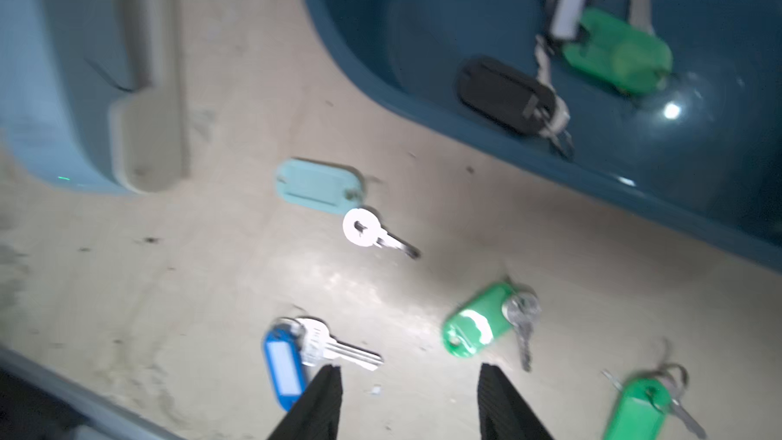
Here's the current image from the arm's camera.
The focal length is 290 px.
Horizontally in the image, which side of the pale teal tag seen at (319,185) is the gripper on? right
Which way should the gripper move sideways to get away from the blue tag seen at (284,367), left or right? right
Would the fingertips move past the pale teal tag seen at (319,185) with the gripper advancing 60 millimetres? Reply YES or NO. NO
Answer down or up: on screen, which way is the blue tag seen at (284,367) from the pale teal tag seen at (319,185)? down
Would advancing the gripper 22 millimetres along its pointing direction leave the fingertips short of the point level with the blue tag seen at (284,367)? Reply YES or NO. YES
